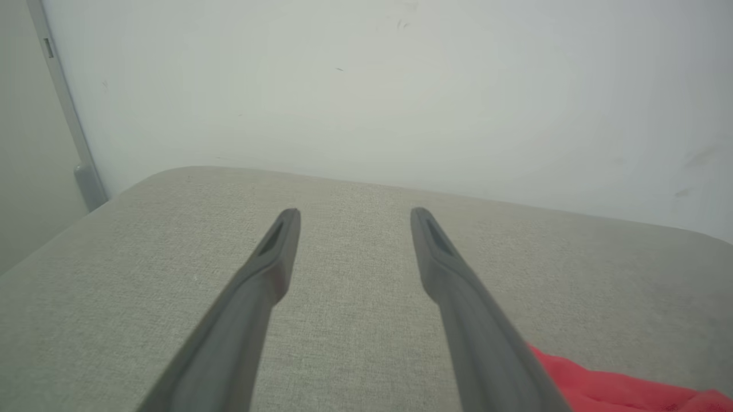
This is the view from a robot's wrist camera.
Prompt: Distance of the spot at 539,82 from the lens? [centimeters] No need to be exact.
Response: 55 cm or so.

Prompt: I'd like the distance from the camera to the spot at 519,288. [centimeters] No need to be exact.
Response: Maybe 31 cm.

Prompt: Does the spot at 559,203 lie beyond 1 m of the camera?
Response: No.

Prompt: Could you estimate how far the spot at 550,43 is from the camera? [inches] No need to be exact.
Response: I'd say 20 in.

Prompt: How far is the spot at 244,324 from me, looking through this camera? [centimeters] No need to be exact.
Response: Approximately 6 cm.

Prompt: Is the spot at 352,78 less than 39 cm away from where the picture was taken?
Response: No.

